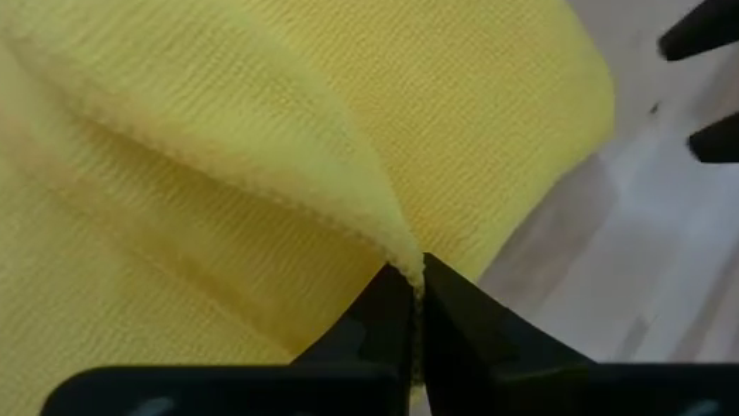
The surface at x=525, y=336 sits 2.6 inches from the camera.
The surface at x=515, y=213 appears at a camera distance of 5.1 inches.
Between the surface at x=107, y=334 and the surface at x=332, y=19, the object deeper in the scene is the surface at x=332, y=19.
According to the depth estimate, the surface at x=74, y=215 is 3.9 inches from the camera.
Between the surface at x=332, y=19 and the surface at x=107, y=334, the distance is 3.8 inches.
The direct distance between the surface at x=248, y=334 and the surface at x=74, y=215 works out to 1.9 inches.
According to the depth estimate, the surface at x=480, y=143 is 5.2 inches from the camera.
